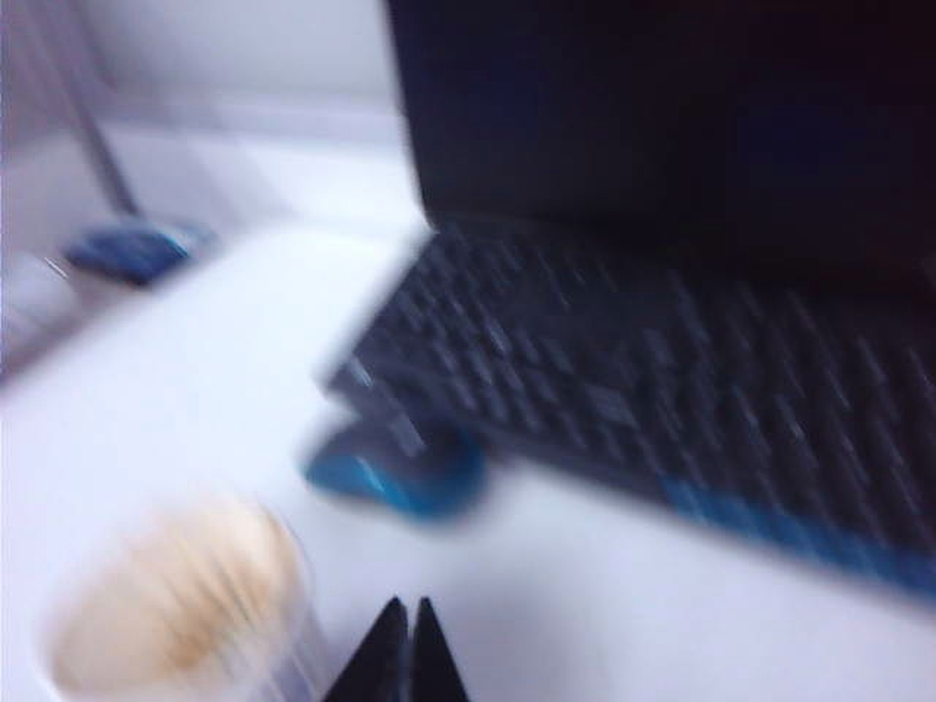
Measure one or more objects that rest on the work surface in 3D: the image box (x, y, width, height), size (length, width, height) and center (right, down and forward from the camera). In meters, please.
- blue and black mouse: [304, 412, 179, 106], [0.084, 0.042, 0.040], [-0.036, 0.062, 0.320] m

